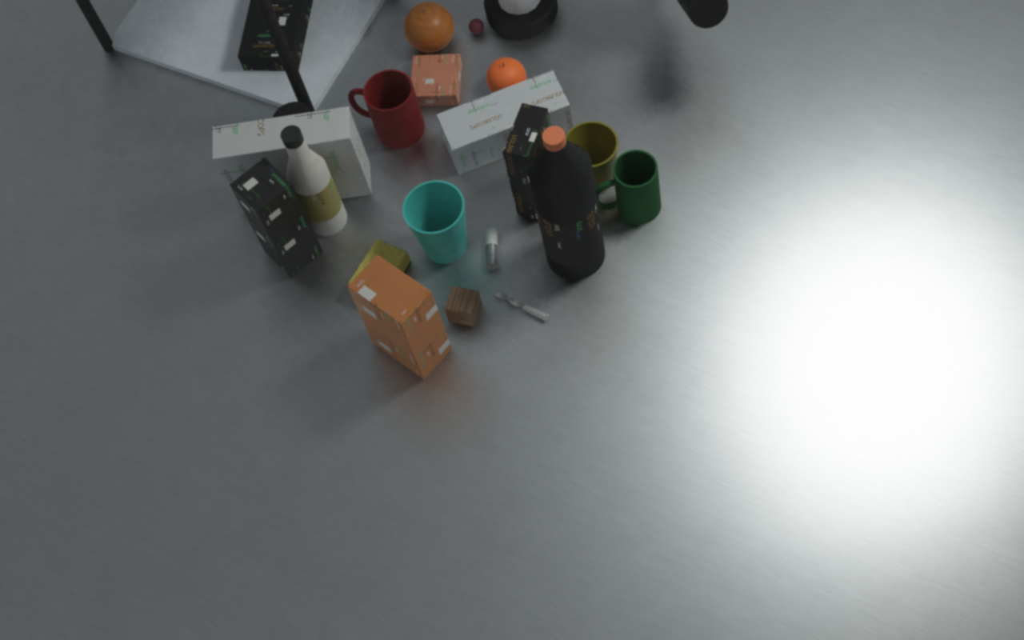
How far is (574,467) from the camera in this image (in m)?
2.212

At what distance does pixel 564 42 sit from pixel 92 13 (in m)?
0.768

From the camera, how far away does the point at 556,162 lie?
2121 mm

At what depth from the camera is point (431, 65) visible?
2.540 m

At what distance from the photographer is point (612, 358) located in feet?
7.491

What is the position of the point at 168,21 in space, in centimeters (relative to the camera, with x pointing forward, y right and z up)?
(267.5, -57.7, 50.2)

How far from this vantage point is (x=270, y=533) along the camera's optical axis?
7.300ft

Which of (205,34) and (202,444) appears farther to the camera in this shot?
(205,34)

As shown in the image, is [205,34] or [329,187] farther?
[205,34]

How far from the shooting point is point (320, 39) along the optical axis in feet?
8.575

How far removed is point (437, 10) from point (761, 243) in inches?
25.41

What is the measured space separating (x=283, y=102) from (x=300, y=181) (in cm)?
29.2

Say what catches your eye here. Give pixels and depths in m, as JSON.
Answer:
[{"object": "box", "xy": [437, 78], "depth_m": 2.526}, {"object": "ball", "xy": [476, 26], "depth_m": 2.571}]

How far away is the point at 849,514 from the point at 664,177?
23.56 inches

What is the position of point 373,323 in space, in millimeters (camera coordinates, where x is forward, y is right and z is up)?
(2257, -197, -5)

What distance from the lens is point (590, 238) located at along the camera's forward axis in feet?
7.444

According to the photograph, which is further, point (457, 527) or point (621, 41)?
point (621, 41)

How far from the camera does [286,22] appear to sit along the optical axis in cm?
258.8
